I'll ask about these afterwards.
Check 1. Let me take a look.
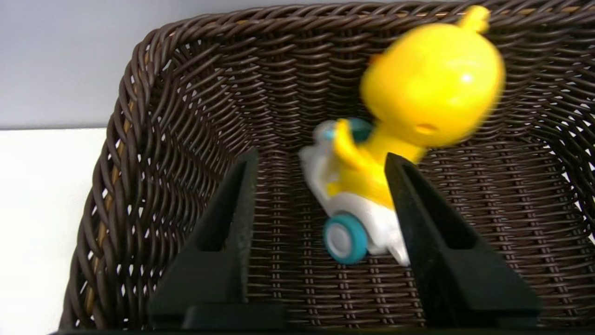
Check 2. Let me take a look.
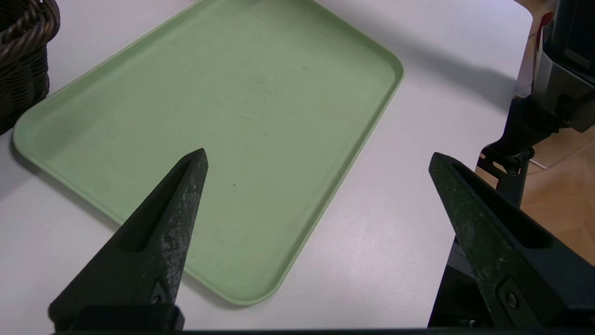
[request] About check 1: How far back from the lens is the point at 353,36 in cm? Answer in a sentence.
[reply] The camera is 15.4 centimeters from the point at 353,36.
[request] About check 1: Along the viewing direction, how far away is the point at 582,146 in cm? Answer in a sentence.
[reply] The depth is 19.4 centimeters.
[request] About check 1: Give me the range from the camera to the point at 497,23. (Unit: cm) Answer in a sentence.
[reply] I'd say 14.6 centimeters.
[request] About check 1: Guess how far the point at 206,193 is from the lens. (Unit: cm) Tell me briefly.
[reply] 18.5 centimeters, roughly.
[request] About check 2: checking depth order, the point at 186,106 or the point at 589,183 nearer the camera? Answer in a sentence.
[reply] The closer one is the point at 186,106.
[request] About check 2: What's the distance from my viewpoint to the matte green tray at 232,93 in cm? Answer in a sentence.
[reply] I'd estimate 33.6 centimeters.
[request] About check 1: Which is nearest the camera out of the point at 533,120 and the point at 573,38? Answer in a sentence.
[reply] That's the point at 573,38.
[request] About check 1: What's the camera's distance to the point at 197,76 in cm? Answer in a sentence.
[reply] The depth is 16.6 centimeters.
